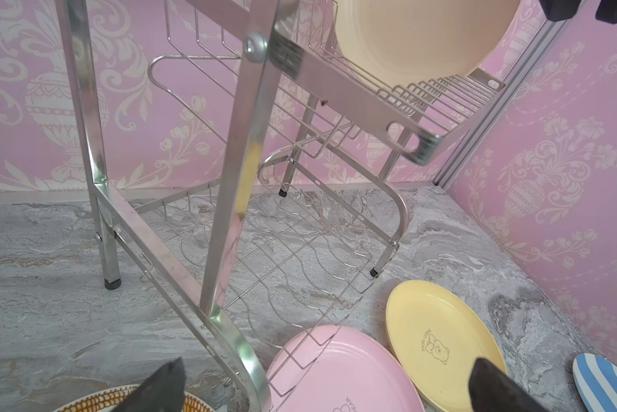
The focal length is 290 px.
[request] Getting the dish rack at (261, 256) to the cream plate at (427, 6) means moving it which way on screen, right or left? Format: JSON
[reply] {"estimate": "right"}
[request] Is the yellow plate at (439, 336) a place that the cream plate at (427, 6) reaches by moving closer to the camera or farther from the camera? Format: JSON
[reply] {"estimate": "farther"}
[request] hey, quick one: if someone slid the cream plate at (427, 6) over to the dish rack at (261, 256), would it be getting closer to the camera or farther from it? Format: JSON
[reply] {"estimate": "farther"}
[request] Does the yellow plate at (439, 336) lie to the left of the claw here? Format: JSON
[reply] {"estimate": false}
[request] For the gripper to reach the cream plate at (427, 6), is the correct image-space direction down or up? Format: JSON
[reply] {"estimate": "up"}
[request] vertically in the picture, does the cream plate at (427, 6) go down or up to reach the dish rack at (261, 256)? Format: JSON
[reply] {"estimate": "down"}
